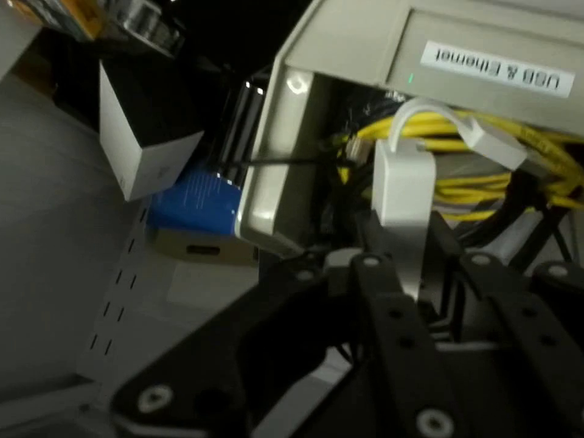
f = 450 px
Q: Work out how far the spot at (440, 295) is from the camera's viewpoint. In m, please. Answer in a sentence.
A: Seen from the camera, the spot at (440, 295) lies at a depth of 0.132 m.
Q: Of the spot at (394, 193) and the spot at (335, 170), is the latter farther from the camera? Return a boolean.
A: True
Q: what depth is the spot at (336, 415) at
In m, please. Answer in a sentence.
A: Along the camera's viewing axis, the spot at (336, 415) is 0.077 m out.
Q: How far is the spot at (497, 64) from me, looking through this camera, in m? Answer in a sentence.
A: Looking through the camera, the spot at (497, 64) is about 0.203 m away.
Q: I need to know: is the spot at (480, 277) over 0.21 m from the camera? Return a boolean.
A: False
